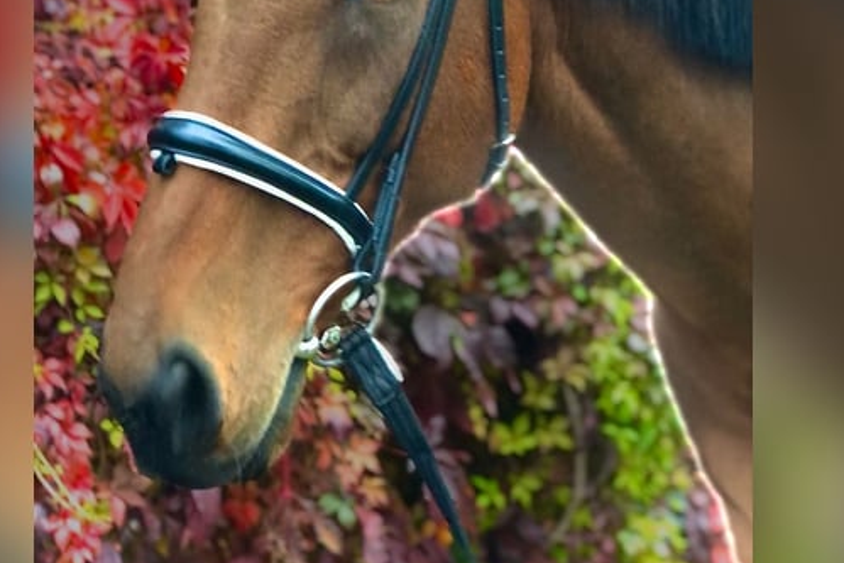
the leather strap at pixel <256, 171> z distance from camera (cm): 126
the spot at <733, 65> vs the spot at <56, 92> closest: spot at <733, 65>
direct distance the spot at <733, 65>–the leather strap at pixel <256, 171> (cm): 42
camera depth of the spot at <665, 134> (cm): 136
distance between the spot at <567, 103> and the spot at <665, 134> (cm): 9
the spot at <567, 103> distance from viewpoint (cm): 136
